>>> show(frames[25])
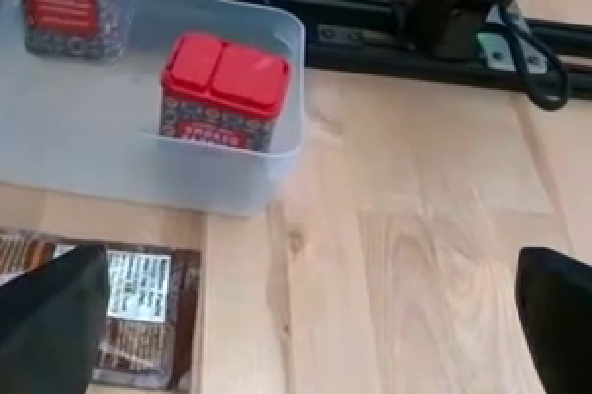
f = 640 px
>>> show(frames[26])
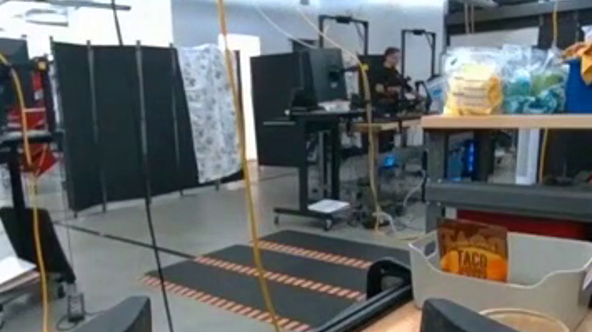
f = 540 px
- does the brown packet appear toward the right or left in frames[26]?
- right
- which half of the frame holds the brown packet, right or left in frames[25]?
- left
